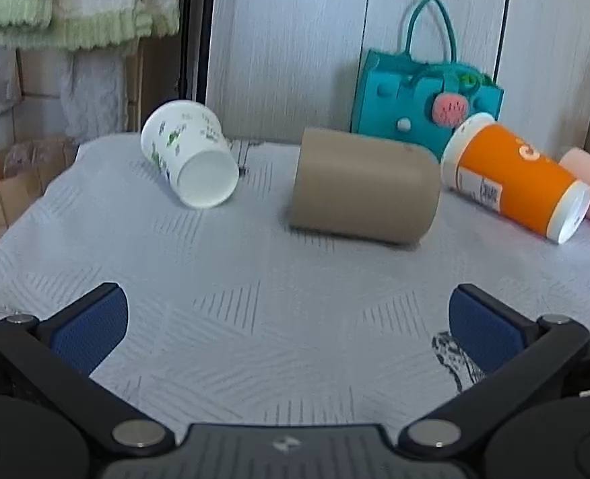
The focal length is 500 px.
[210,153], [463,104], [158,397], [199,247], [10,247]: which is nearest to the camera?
[158,397]

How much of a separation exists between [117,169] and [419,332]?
294 millimetres

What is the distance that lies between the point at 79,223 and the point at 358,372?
0.222m

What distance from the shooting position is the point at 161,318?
268mm

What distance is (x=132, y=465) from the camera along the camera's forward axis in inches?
2.21

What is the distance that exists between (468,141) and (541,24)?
0.893 metres

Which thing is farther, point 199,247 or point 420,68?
point 420,68

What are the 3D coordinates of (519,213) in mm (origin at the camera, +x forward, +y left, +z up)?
(425, -204, 19)

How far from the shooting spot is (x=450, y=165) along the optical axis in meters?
0.465

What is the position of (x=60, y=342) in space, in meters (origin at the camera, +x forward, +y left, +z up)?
(0.100, 0.050, -0.024)

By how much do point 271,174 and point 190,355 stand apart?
0.257 metres

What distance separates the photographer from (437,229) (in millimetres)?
413

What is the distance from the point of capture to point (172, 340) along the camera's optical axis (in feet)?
0.826

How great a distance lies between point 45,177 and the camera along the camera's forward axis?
99.4 cm

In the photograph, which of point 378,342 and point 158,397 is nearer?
point 158,397

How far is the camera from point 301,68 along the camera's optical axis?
1.081m

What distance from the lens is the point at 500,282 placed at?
13.57 inches

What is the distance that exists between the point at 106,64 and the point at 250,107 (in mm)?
344

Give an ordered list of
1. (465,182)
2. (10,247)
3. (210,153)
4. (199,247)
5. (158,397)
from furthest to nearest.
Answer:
(465,182), (210,153), (199,247), (10,247), (158,397)

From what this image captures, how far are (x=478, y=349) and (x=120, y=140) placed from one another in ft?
1.450

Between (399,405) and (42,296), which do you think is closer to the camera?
(399,405)

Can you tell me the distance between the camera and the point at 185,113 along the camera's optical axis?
40.4 centimetres

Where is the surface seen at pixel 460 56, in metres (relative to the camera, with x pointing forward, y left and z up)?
(1.096, -0.399, 0.429)
